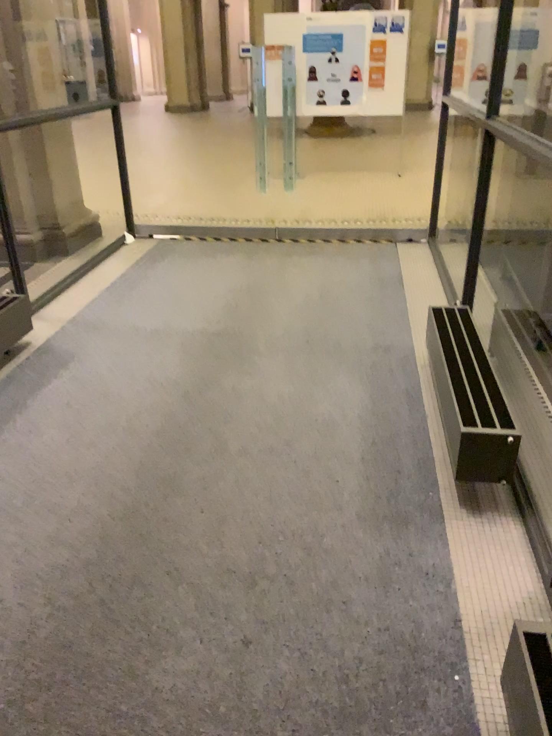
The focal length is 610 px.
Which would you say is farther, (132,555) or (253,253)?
(253,253)

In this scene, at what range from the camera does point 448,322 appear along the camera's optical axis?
293 cm

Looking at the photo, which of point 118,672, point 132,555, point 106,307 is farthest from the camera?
point 106,307

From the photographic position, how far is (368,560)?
76.6 inches

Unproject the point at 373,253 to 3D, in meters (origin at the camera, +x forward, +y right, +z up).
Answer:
(4.87, 0.79, 0.85)

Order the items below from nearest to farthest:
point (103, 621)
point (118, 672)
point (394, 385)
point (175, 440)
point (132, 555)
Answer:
point (118, 672), point (103, 621), point (132, 555), point (175, 440), point (394, 385)

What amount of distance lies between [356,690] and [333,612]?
24 centimetres

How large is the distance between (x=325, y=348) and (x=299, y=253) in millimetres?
1740

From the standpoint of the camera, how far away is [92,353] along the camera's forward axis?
3.37 meters

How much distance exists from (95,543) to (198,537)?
0.34m

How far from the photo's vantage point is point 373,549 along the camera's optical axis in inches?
78.3

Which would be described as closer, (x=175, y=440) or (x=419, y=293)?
(x=175, y=440)

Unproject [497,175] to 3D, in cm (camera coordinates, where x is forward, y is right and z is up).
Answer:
(434, 158, 131)

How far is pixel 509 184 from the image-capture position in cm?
427

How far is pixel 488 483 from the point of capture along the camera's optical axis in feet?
7.30

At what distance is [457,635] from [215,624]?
2.21ft

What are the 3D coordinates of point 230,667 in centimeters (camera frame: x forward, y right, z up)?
(162, -12, -81)

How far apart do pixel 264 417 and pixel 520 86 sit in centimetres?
317

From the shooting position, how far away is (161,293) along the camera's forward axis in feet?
13.8

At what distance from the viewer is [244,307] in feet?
12.9

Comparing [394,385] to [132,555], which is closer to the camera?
[132,555]

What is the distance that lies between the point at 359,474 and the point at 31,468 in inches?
51.2

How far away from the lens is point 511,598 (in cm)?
178
